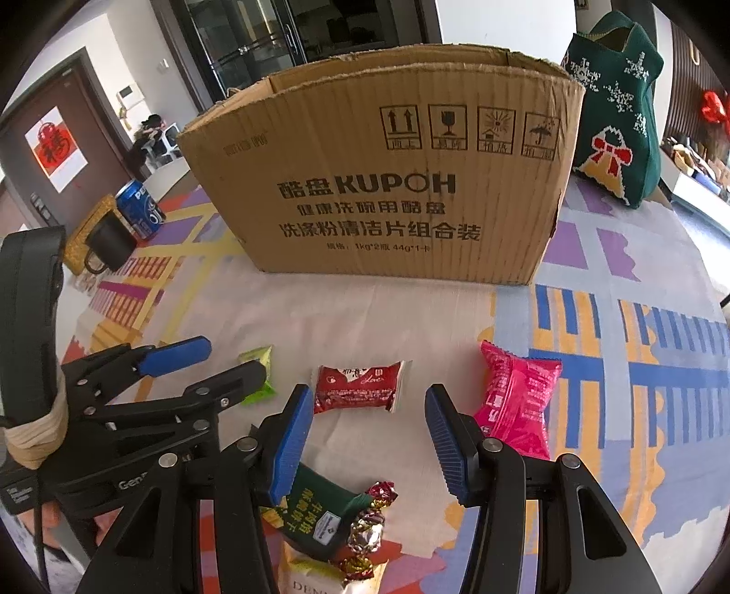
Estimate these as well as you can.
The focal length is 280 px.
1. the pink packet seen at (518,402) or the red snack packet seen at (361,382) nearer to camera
the pink packet
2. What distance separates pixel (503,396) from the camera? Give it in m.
The camera is 0.124 m from pixel (503,396).
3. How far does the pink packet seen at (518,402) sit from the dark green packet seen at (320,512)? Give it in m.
Straight line: 0.119 m.
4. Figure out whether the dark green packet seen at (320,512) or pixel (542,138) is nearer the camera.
Looks like pixel (542,138).
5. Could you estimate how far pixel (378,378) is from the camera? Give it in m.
About 0.157 m.
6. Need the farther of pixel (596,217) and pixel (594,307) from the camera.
Pixel (596,217) sits farther back.
